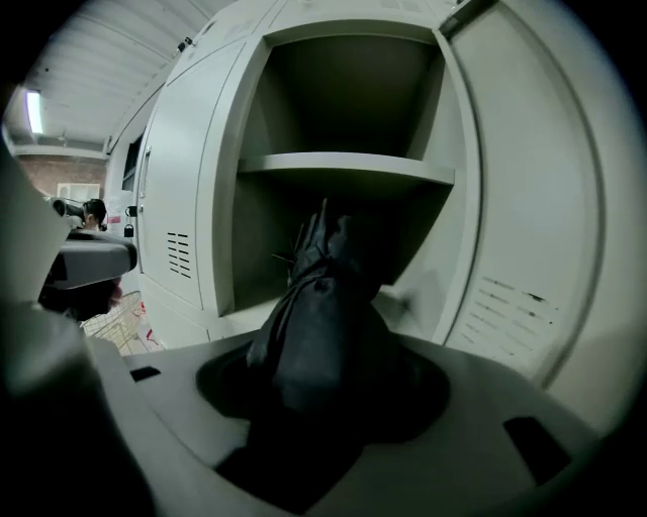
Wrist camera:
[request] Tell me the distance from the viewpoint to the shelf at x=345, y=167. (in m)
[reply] 0.158 metres
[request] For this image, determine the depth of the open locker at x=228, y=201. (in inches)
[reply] 6.1 inches
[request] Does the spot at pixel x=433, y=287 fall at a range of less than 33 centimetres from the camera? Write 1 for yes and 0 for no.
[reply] 1
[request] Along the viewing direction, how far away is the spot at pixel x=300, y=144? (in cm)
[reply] 37.7 centimetres
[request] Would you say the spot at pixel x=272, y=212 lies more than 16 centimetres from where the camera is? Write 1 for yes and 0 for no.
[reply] 1
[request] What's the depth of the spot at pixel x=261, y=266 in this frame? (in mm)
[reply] 273 millimetres
